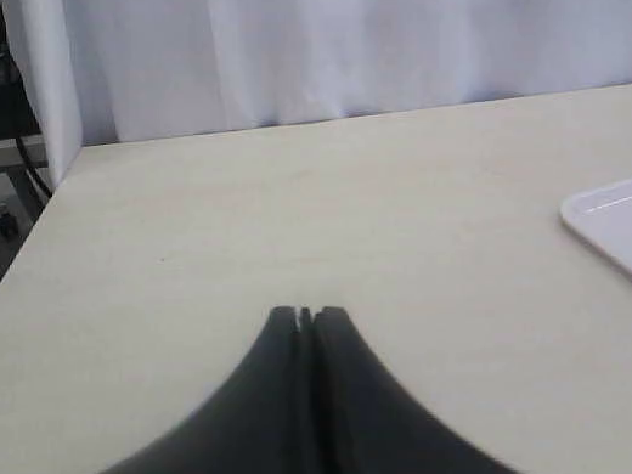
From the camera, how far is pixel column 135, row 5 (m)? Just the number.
0.609
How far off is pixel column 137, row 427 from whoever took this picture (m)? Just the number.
0.350
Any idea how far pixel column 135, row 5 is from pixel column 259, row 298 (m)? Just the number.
0.362
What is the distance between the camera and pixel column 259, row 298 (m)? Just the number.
0.431
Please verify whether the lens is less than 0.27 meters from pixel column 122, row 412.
No
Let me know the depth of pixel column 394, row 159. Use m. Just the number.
0.583
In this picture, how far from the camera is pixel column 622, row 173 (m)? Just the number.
0.512
